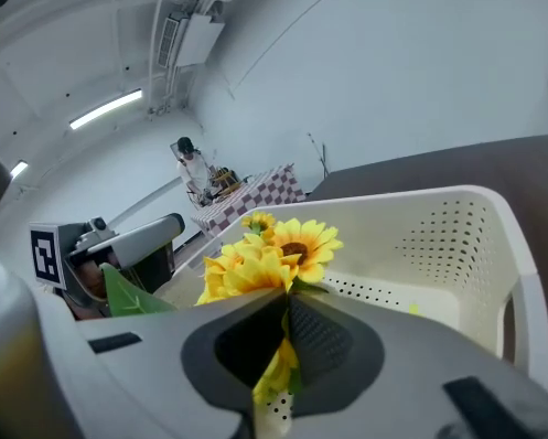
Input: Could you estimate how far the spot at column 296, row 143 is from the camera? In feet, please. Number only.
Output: 6.7
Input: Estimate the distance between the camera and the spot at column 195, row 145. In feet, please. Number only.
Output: 11.4
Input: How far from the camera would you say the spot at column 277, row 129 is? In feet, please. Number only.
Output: 6.8
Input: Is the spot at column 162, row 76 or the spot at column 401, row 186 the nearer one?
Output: spot at column 401, row 186
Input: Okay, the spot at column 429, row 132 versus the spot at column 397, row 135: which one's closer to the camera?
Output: spot at column 429, row 132
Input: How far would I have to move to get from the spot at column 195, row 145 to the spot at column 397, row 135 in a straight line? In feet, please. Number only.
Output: 12.7
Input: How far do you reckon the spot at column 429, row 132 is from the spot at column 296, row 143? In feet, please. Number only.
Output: 5.0
